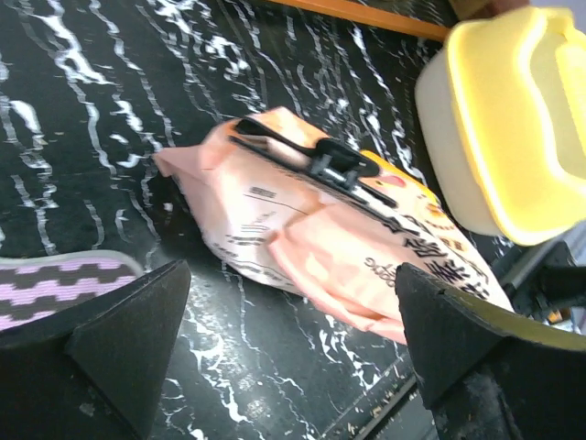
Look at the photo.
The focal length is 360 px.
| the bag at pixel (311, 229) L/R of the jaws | right |
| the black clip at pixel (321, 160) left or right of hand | right |
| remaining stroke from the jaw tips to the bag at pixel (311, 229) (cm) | 7 |
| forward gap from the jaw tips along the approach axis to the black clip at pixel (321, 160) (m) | 0.05 |
